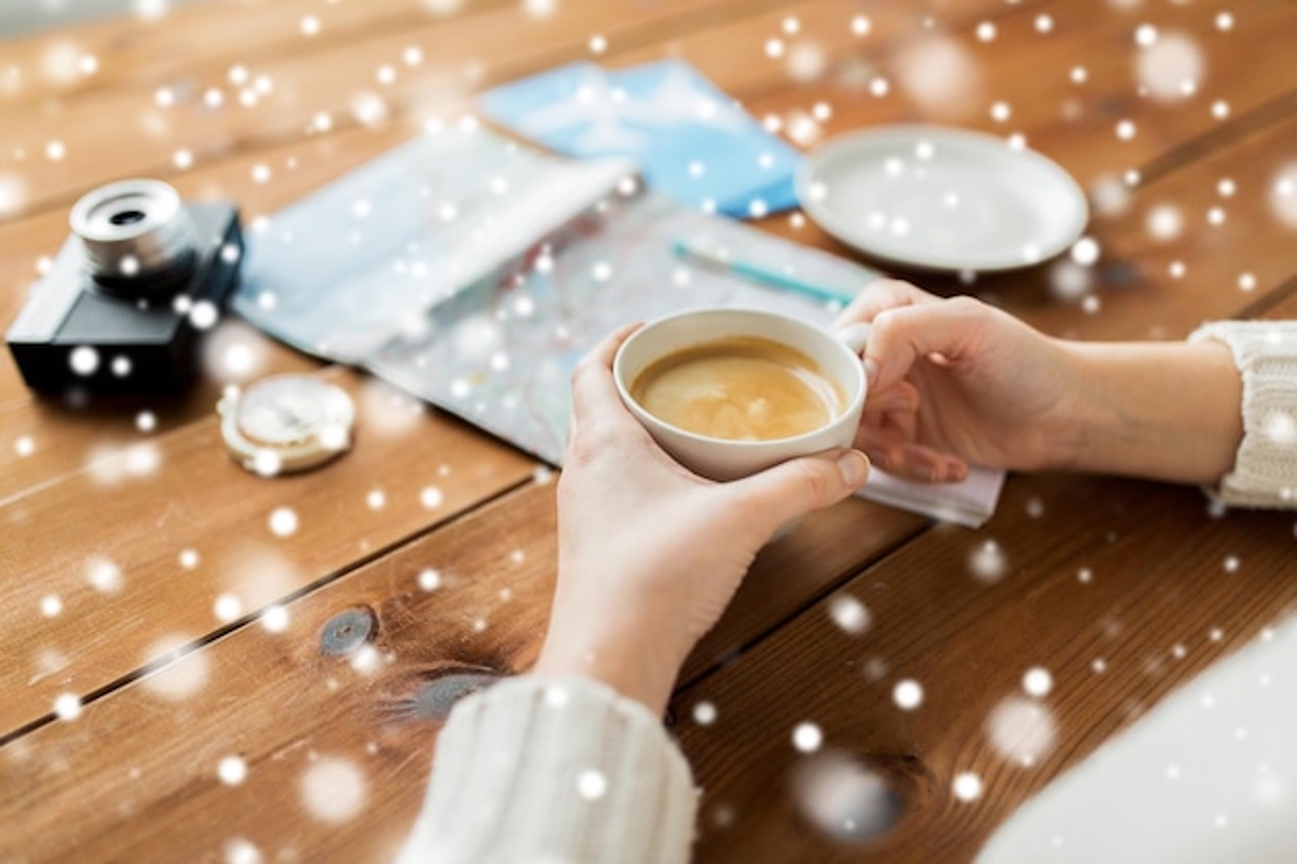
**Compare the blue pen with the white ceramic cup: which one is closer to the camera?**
the white ceramic cup

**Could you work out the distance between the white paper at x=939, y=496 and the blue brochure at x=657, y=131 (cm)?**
32.2 cm

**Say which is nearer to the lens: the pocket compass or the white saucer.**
the pocket compass

